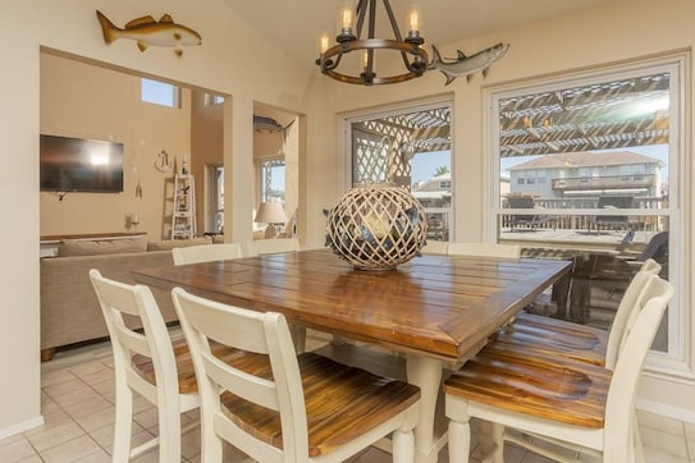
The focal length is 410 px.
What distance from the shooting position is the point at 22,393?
2.09 metres

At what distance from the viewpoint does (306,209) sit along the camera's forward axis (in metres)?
3.83

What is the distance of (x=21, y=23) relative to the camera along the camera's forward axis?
2.01 m

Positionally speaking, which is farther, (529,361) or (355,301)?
(529,361)

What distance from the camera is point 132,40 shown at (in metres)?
2.46

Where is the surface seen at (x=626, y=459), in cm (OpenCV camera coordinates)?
(71, 58, 106)

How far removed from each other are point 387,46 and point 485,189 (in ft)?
5.45

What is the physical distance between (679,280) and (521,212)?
0.94 metres

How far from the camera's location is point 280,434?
1.04m

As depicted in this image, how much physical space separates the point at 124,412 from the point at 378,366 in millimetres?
944

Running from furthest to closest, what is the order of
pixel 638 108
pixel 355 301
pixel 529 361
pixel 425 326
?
pixel 638 108 > pixel 529 361 > pixel 355 301 > pixel 425 326

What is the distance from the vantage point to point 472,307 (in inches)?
42.5

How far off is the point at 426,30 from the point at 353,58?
764mm

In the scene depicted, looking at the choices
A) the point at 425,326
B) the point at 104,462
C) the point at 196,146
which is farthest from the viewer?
the point at 196,146

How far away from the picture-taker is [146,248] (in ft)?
11.7

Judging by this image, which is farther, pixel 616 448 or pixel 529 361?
pixel 529 361

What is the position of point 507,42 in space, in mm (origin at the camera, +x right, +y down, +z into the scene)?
(1089, -1287, 2721)

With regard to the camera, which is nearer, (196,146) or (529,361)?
(529,361)

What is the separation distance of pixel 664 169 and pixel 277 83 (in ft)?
9.17

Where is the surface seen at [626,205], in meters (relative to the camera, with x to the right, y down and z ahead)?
(1.68, -0.16, 2.45)

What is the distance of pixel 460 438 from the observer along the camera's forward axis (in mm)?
1227

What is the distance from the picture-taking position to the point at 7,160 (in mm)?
1988

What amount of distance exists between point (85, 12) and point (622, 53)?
309 centimetres
